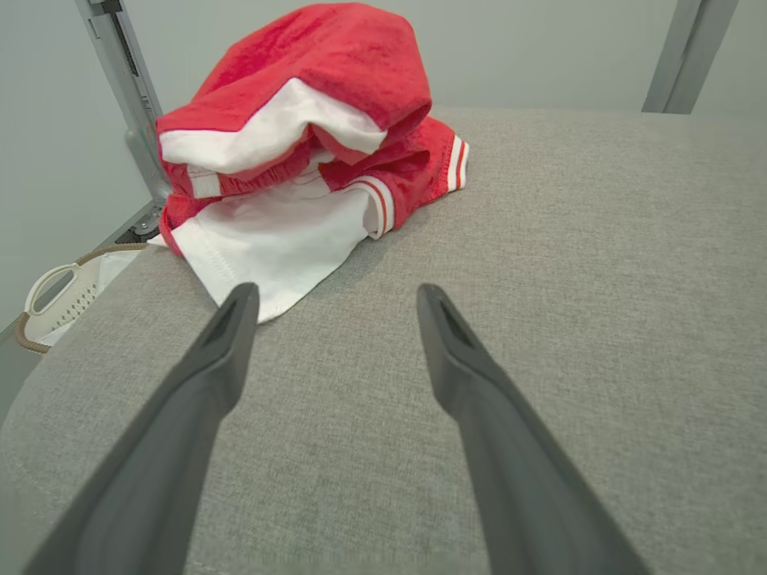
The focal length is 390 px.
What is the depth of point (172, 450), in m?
0.064
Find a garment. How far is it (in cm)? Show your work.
Position in the image: (325, 184)
Opposite edges: (227, 51), (360, 240)
Apparent span = √((360 - 227)² + (240 - 51)²) = 231 px
Actual span ≈ 15.3 cm
Depth = focal length × actual span / apparent span = 390 × 15.3 / 231 = 25.8 cm
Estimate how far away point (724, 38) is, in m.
0.540
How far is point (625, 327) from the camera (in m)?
0.190
